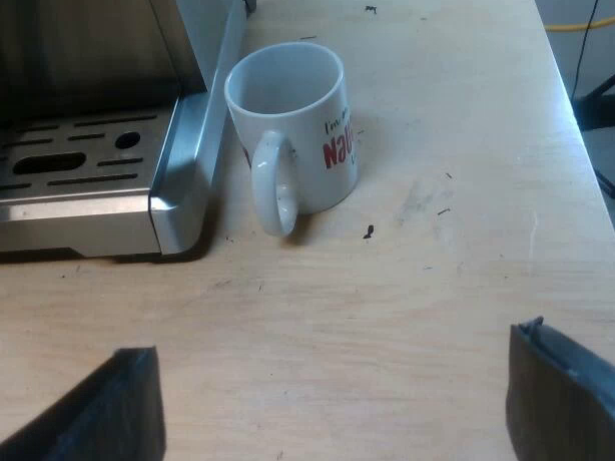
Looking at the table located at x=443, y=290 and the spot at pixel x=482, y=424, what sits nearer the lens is the spot at pixel x=482, y=424.
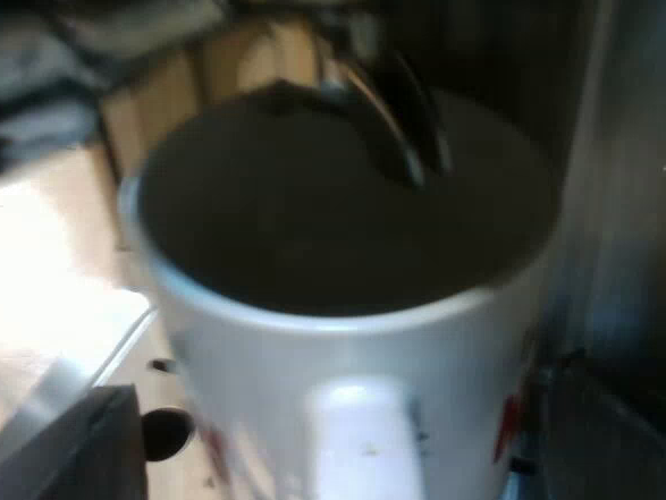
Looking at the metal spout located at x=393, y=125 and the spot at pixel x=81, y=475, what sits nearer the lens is the spot at pixel x=81, y=475.
